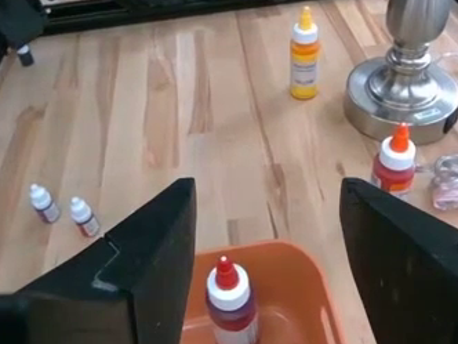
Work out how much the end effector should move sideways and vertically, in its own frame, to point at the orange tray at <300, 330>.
Aligning the claw with the orange tray at <300, 330> in the gripper's frame takes 4.0 cm to the right and 21.8 cm down.
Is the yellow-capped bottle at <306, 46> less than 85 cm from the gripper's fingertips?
Yes
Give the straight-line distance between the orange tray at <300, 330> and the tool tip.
28.4 cm, roughly.
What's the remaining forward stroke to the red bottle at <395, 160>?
The red bottle at <395, 160>: 23.5 cm.
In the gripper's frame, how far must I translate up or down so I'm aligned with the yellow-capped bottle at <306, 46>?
The up/down offset of the yellow-capped bottle at <306, 46> from the tool axis, in gripper coordinates, is 4.0 cm down.
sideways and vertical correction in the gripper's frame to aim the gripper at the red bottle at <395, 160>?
In the gripper's frame, pointing the fingers straight at the red bottle at <395, 160> calls for a shift of 11.9 cm to the right and 9.8 cm down.
